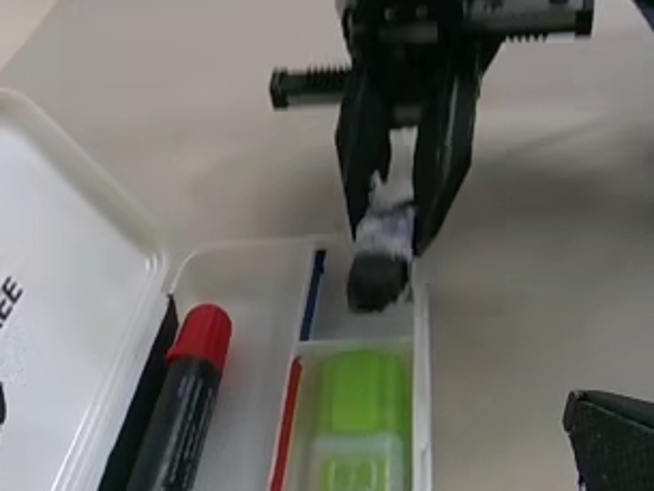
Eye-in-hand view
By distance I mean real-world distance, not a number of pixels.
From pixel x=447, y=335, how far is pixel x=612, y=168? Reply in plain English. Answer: It's about 4.7 inches.
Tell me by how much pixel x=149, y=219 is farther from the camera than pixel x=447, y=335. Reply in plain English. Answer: Around 1.9 inches deeper.
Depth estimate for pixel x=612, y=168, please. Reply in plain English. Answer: 13.9 inches.
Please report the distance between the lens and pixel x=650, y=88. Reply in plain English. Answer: Depth: 16.2 inches.
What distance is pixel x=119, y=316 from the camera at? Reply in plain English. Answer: It's about 11.5 inches away.
